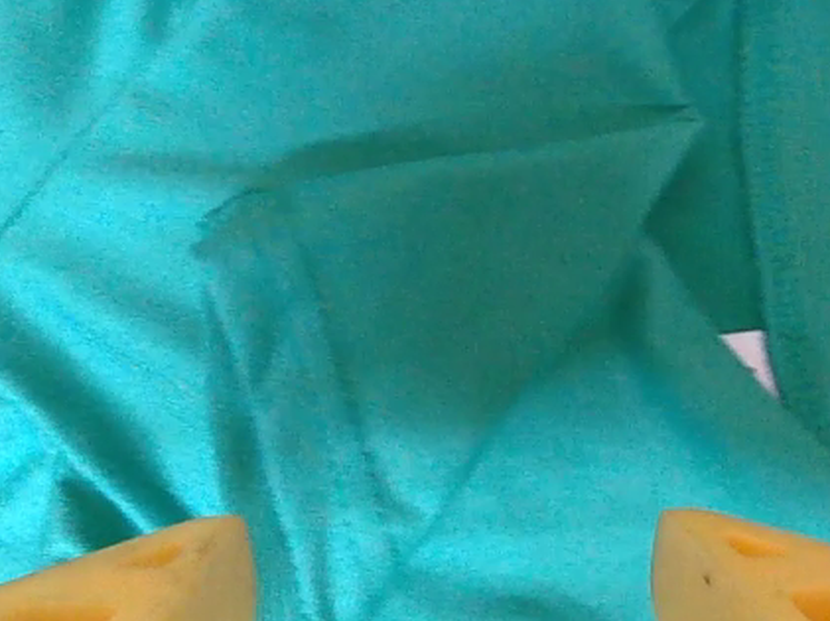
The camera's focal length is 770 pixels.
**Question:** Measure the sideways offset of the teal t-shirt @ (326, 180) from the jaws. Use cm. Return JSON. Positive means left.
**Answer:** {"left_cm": 2.3}

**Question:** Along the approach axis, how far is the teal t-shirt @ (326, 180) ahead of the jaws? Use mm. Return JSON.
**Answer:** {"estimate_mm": 71}

